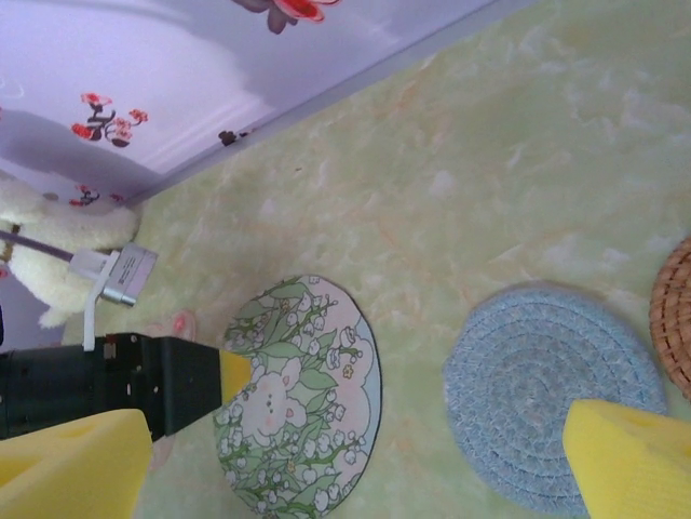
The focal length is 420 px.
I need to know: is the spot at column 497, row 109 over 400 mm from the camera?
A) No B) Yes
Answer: A)
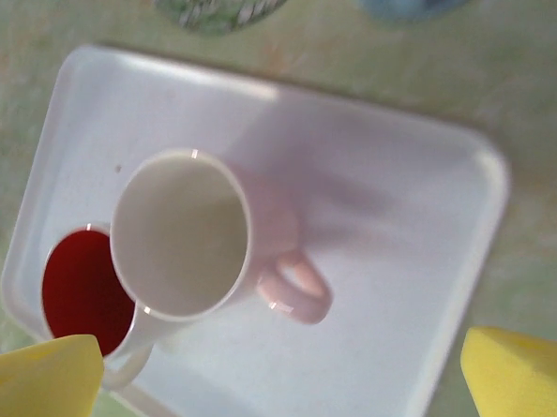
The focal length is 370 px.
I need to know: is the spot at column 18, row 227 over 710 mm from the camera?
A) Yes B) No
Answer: B)
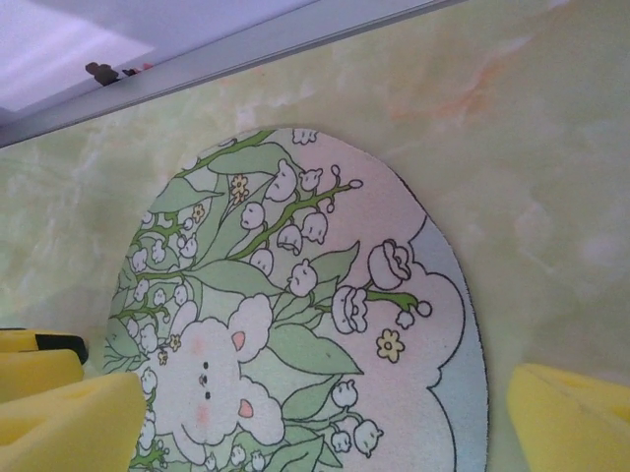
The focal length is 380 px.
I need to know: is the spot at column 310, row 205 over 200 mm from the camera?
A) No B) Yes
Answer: A)
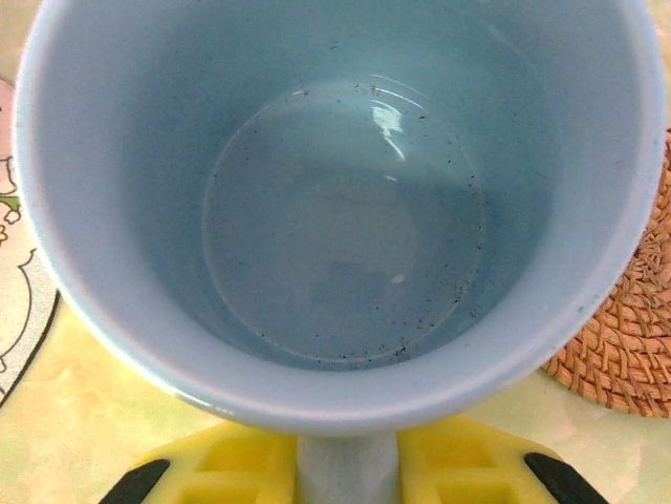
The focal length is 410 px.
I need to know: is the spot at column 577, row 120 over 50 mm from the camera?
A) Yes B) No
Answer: A)
